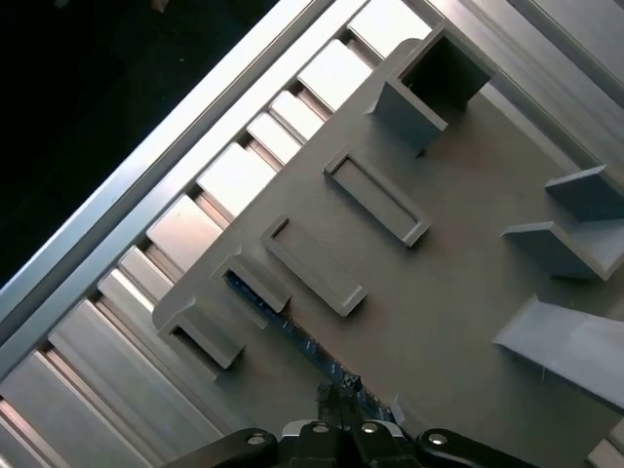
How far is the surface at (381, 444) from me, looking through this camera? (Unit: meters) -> 0.104 meters
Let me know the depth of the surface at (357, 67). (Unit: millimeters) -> 209 millimeters
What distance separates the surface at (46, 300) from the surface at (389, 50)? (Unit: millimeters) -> 233 millimeters
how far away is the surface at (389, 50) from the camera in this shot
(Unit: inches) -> 8.2 inches
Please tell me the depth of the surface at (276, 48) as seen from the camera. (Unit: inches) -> 8.3 inches
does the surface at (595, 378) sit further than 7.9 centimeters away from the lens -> yep
